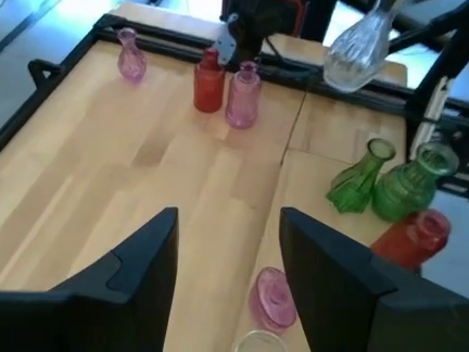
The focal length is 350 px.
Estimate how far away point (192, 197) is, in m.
0.602
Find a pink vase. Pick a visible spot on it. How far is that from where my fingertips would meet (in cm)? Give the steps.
Where the fingertips would meet: at (227, 221), depth ≈ 11.0 cm
Pink vase: at (130, 60), depth ≈ 72.8 cm
Forward = object depth − fingertip depth = 72.8 − 11.0 = 61.8 cm
Right of the fingertips ≈ -14.3 cm
Down from the fingertips ≈ -22.5 cm
Distance = √(forward² + right² + down²) = √(61.8² + (-14.3)² + (-22.5)²) = 67.3 cm
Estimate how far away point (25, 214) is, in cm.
57.8
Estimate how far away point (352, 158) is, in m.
0.655
